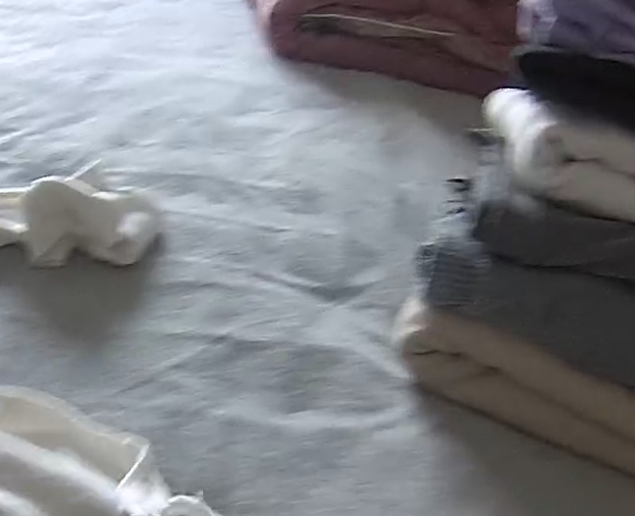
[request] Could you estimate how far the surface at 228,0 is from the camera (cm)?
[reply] 113.1
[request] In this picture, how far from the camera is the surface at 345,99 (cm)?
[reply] 74.6
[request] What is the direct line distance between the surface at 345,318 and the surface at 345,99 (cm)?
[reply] 41.2
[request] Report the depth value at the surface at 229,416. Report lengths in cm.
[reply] 29.2
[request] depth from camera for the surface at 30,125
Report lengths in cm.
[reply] 52.5
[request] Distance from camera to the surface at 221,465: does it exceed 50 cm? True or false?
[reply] False
